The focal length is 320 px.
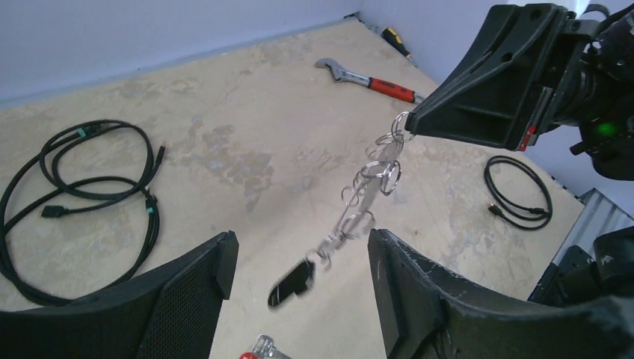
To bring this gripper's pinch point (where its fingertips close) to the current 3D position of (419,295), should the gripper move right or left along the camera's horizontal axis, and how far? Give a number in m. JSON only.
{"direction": "right", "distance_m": 0.033}

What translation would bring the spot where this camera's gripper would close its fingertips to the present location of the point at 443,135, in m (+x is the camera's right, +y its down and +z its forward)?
(0.098, -0.059, 0.088)

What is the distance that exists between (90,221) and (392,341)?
1.446 feet

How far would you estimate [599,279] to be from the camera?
1.454 ft

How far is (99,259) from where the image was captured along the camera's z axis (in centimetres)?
38.4

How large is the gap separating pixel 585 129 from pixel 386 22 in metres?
0.720

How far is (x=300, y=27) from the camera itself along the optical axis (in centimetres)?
80.0

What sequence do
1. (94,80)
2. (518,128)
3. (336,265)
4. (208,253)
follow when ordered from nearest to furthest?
1. (208,253)
2. (518,128)
3. (336,265)
4. (94,80)

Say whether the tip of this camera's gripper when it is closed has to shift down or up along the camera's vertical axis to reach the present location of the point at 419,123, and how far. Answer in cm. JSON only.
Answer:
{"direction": "up", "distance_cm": 6.6}

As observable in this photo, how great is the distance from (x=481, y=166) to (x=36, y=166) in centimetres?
74.3

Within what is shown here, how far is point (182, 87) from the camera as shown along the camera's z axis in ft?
1.897

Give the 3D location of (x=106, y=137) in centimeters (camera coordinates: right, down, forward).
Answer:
(-32.6, -6.7, 48.1)

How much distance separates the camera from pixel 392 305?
0.343 ft

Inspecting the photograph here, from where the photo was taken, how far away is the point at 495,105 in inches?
9.39

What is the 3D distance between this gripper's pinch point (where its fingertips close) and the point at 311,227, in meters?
0.332

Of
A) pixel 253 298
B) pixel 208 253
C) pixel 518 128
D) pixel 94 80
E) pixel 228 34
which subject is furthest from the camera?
pixel 228 34

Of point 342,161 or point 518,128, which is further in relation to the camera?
point 342,161

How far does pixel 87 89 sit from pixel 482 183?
2.374 feet

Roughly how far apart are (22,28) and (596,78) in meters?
0.679

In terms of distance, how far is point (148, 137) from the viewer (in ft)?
1.639

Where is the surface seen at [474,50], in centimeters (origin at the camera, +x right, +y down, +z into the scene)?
(11.6, -10.1, 24.3)

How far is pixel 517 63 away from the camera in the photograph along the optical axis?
225 millimetres

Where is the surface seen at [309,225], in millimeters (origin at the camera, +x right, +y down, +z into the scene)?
(-18, 64, 479)

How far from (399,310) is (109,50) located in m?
0.646

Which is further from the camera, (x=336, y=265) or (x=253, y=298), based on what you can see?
(x=336, y=265)

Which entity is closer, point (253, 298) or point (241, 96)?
point (253, 298)

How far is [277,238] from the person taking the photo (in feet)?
1.494
